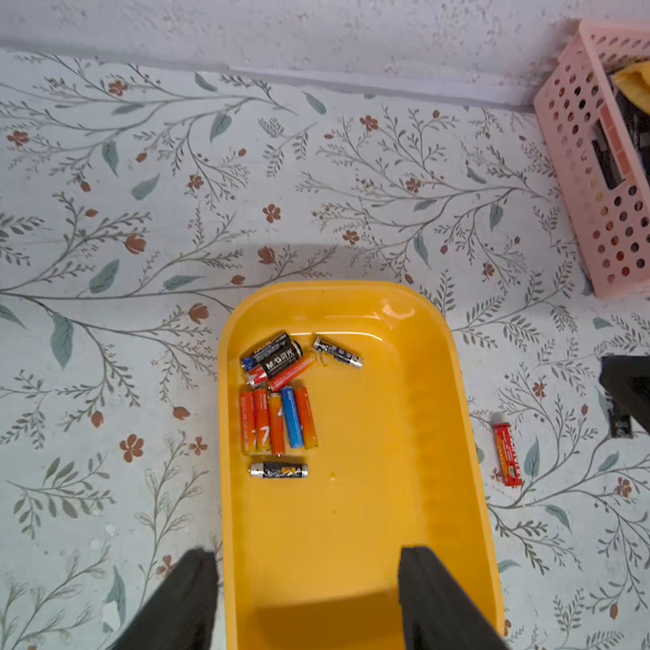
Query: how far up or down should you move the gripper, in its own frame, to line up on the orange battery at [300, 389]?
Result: down by 8.0 cm
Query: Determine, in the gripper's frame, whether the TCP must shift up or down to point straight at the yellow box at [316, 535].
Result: down
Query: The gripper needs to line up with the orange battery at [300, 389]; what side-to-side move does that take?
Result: left by 1.6 cm
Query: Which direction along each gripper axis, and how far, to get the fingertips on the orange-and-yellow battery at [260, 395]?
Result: left by 4.5 cm, down by 7.8 cm, forward by 18.6 cm
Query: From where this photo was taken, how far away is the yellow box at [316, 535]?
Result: 28.4 cm
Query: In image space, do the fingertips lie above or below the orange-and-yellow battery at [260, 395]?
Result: below
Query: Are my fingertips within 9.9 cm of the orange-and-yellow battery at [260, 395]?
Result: no
